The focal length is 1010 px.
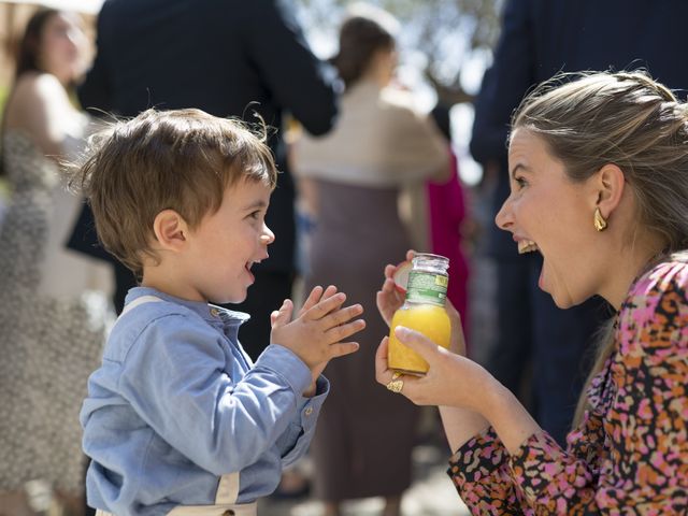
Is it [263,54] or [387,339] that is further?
[263,54]

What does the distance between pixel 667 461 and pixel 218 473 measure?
773mm

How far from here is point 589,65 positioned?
9.89 feet

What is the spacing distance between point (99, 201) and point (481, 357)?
485 cm

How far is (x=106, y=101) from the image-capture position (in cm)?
357

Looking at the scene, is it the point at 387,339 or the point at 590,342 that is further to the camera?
the point at 590,342

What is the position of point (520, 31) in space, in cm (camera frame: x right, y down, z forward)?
(57, -73, 325)

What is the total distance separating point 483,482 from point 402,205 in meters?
2.64

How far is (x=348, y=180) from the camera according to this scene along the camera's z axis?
14.7 ft

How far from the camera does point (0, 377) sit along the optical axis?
13.7ft

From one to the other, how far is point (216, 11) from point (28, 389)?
1.94 meters

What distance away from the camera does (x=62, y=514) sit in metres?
4.30

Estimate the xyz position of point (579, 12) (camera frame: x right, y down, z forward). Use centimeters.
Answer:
(71, -74, 305)

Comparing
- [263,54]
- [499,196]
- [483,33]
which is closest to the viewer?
[263,54]

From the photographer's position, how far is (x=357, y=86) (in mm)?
4484

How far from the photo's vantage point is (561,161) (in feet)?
6.59

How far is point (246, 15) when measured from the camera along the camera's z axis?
3021 millimetres

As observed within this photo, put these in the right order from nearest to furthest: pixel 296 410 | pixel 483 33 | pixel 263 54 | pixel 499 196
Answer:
pixel 296 410 < pixel 263 54 < pixel 499 196 < pixel 483 33

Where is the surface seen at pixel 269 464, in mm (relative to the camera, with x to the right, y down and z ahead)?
(-147, 406, 1979)

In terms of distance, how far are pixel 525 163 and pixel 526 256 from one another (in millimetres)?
1713

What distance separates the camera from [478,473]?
204cm

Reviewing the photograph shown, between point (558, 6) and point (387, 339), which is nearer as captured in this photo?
point (387, 339)

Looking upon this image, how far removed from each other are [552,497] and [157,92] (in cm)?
186
